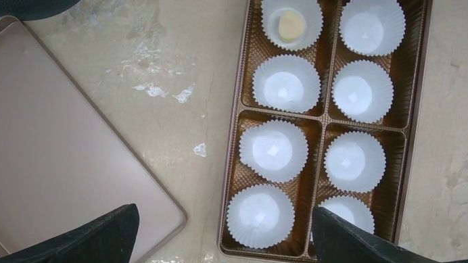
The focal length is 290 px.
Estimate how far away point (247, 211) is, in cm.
34.3
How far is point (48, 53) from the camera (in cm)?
34.1
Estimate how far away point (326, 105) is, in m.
0.317
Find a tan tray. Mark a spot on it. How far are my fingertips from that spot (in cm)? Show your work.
Where the fingertips would meet: pixel (223, 211), depth ≈ 14.8 cm
Tan tray: pixel (323, 123), depth ≈ 31.7 cm
Forward = object depth − fingertip depth = 31.7 − 14.8 = 16.9 cm
Right of the fingertips ≈ 10.0 cm
Down from the fingertips ≈ -6.8 cm
Straight-line distance = √(forward² + right² + down²) = √(16.9² + 10.0² + (-6.8)²) = 20.8 cm
